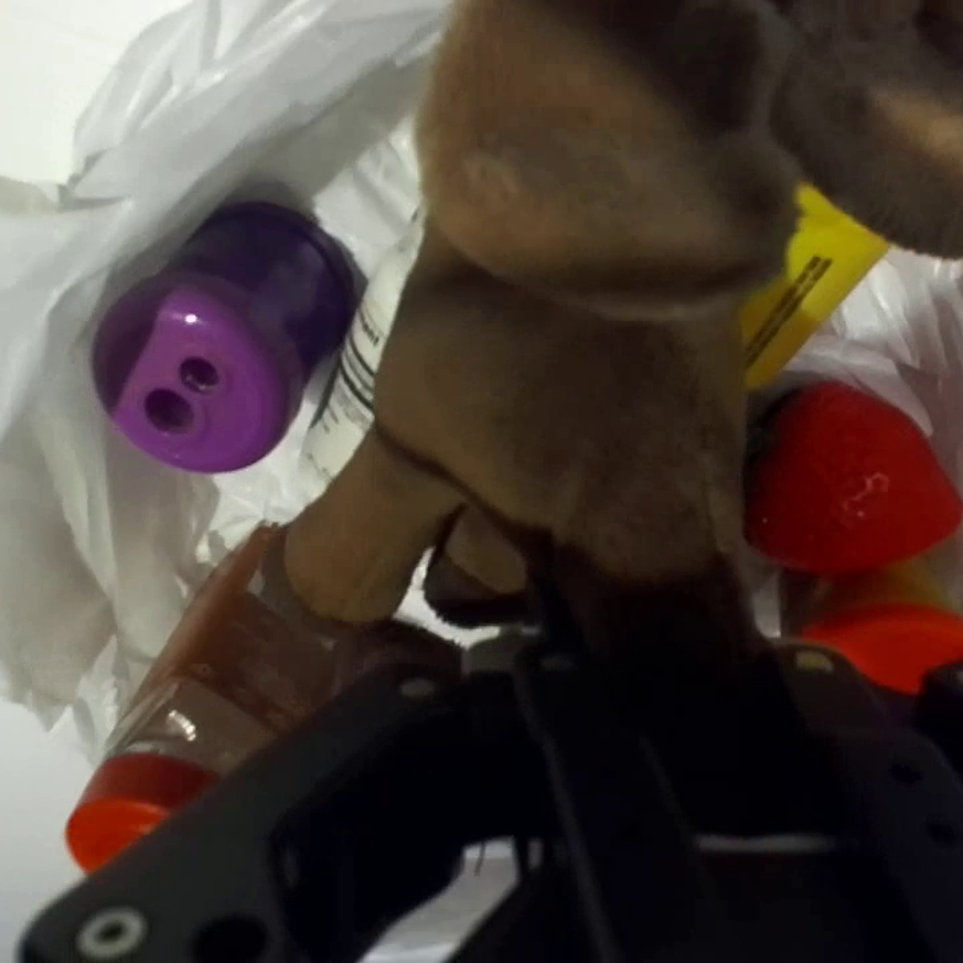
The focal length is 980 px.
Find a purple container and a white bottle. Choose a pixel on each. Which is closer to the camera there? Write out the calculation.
Purple container: at (216, 339), depth ~ 19.8 cm
White bottle: at (347, 409), depth ~ 22.2 cm
Depths: 19.8 < 22.2
Closer to the camera: purple container
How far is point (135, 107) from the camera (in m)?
0.214
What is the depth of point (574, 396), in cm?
12.9
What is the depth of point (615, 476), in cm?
12.8
